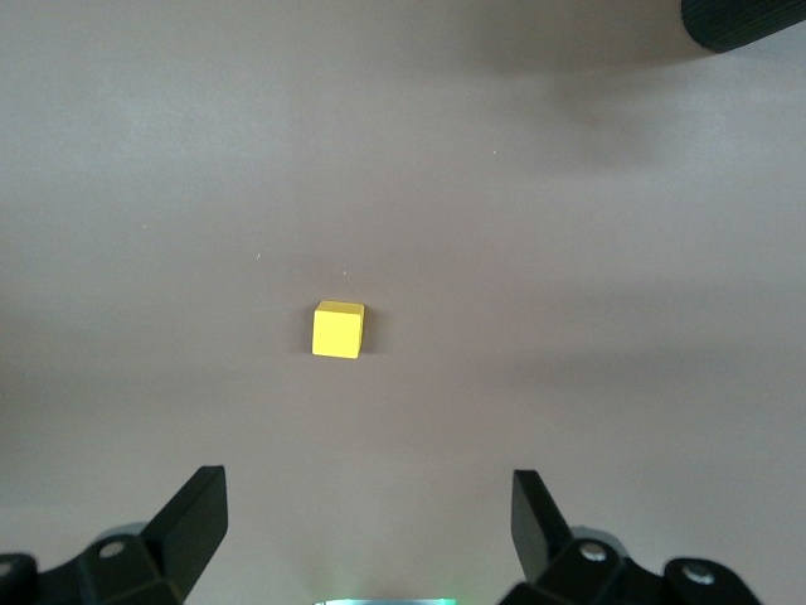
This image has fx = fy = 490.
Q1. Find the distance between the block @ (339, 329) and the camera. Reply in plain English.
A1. The block @ (339, 329) sits about 20.6 inches away.

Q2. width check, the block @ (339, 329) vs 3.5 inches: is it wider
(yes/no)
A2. no

